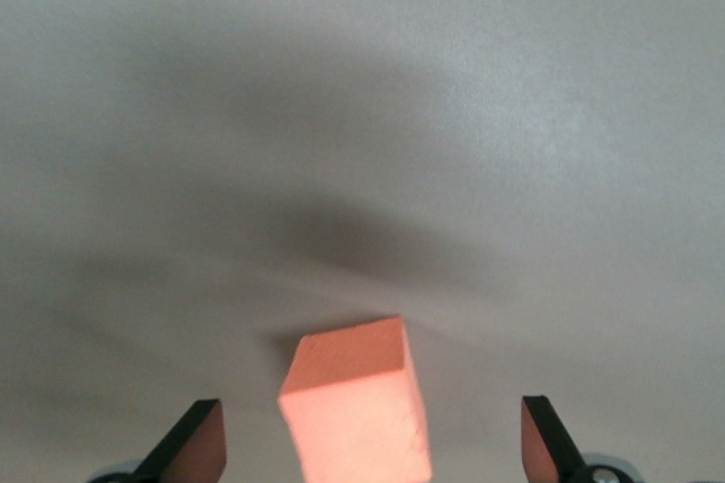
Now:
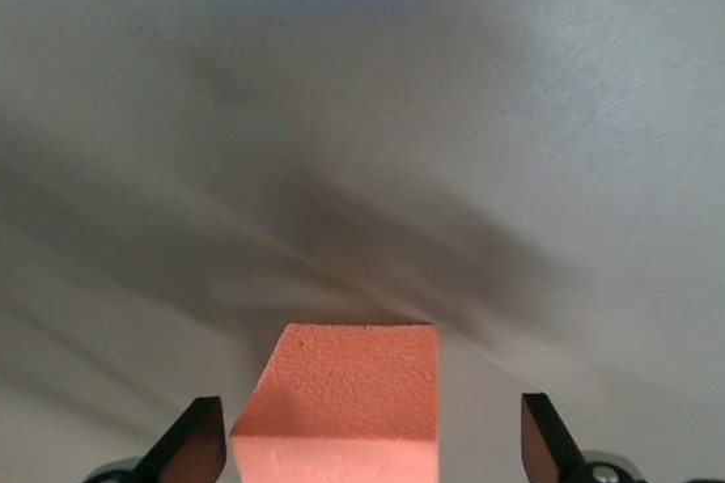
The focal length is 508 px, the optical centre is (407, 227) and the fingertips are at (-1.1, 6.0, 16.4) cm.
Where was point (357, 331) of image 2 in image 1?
[350, 330]
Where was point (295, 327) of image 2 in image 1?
[311, 332]
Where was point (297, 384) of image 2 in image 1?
[313, 366]
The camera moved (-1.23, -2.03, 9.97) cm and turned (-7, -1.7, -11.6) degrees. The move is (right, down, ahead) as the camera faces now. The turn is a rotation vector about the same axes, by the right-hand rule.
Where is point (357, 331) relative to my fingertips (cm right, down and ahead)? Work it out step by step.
Same point in image 1: (350, 330)
Lens distortion: small
Without the rotation = (350, 330) rotated by (7, 1.7, 11.6) degrees = (353, 255)
Shift in y = 255 - 331 = -76 px
Pixels from centre = 255 - 227 = 28 px
Depth = (focal length * move down - pixels from centre * move ahead) / shift = (508 * (-2.03) - 28 * 9.97) / (-76) = (-1031.24 - 279.16) / (-76) = -1310.4 / (-76) = 17.2 cm
Right of the camera = (x - centre x) * depth / focal length = (357 - 407) * 17.2 / 508 = -1.7 cm
Down from the camera = (y - centre y) * depth / focal length = (331 - 227) * 17.2 / 508 = 3.5 cm
From the fingertips = (right, down, depth) - fingertips = (-1.7, 3.5, 17.2) - (-1.1, 6.0, 16.4) = (-0.6, -2.5, 0.8) cm
Would the fingertips close on that exact spot? no
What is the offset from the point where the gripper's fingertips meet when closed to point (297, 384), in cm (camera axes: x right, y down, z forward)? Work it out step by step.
Same point in image 1: (313, 366)
Lens distortion: small
Without the rotation = (313, 366) rotated by (7, 1.7, 11.6) degrees = (311, 282)
Shift in y = 282 - 384 = -102 px
Pixels from centre = 282 - 227 = 55 px
Depth = (focal length * move down - pixels from centre * move ahead) / shift = (508 * (-2.03) - 55 * 9.97) / (-102) = (-1031.24 - 548.35) / (-102) = -1579.59 / (-102) = 15.5 cm
Right of the camera = (x - centre x) * depth / focal length = (297 - 407) * 15.5 / 508 = -3.4 cm
Down from the camera = (y - centre y) * depth / focal length = (384 - 227) * 15.5 / 508 = 4.8 cm
From the fingertips = (right, down, depth) - fingertips = (-3.4, 4.8, 15.5) - (-1.1, 6.0, 16.4) = (-2.3, -1.2, -0.9) cm
Would the fingertips close on that exact spot? maybe
